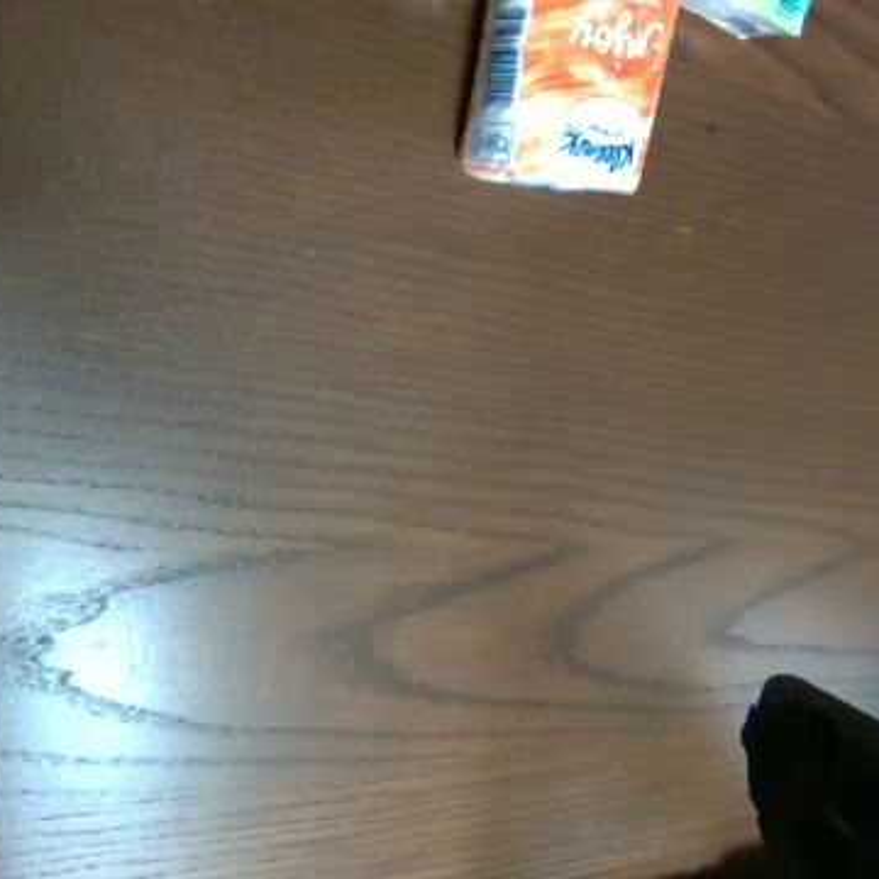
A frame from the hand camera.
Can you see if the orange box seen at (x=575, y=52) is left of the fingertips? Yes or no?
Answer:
No.
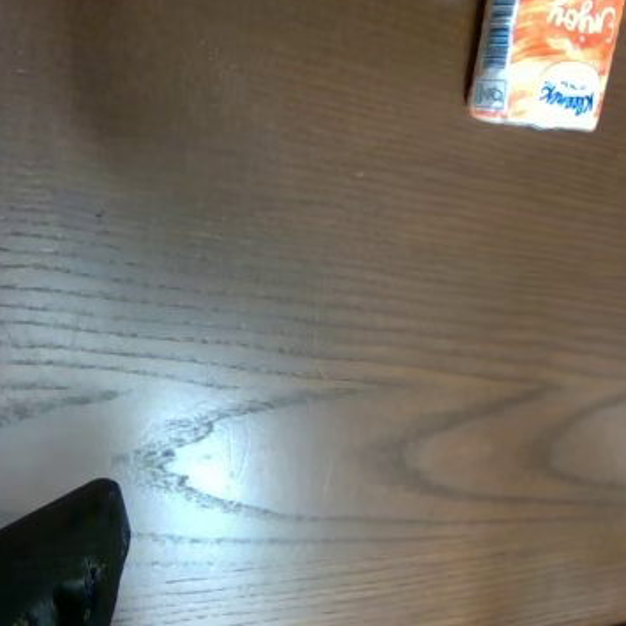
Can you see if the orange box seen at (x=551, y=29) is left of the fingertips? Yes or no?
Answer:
No.
